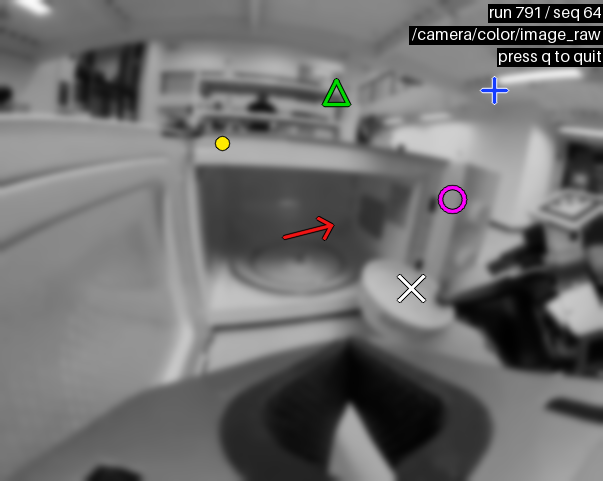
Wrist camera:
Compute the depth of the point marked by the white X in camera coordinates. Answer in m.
0.218 meters
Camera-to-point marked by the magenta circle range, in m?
0.267 meters
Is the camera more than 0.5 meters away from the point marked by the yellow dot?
No
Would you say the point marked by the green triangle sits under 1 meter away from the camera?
No
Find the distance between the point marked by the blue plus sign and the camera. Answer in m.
2.632 meters
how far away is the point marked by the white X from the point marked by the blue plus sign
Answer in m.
4.973 meters
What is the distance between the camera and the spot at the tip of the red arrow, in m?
0.554 meters
